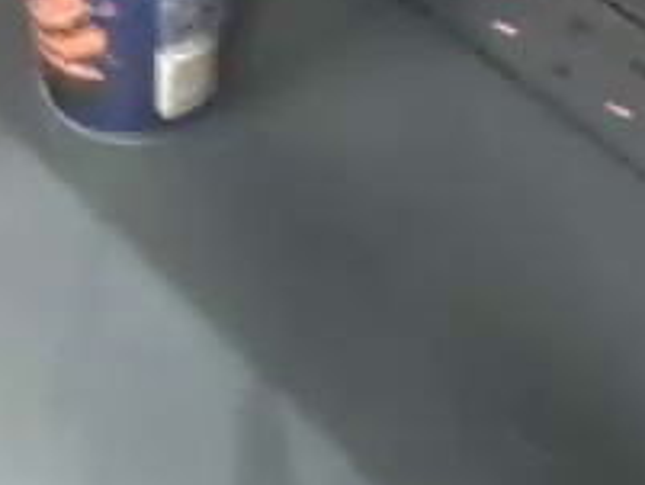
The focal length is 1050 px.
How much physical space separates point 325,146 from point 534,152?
2.96 inches

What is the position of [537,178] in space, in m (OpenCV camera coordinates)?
(0.075, -0.024, 0.388)

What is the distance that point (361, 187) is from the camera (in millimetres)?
382

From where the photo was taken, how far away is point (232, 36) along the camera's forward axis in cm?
40.7

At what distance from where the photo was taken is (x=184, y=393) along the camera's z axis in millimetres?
343

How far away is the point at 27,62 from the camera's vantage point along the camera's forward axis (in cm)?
39.5

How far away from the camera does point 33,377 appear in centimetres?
34.0

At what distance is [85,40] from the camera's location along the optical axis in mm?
329

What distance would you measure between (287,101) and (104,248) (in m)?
0.09

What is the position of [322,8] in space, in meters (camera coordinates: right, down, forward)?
(-0.001, -0.093, 0.414)

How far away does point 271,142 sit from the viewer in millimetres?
387

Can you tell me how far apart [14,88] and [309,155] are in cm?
11.5

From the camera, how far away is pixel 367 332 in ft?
1.17

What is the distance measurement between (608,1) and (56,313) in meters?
0.21

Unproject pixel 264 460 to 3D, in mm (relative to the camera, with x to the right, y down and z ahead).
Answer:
(-19, 69, 335)

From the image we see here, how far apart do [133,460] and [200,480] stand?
0.02m

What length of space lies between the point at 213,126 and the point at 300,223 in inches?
1.99

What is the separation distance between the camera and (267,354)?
35.1cm
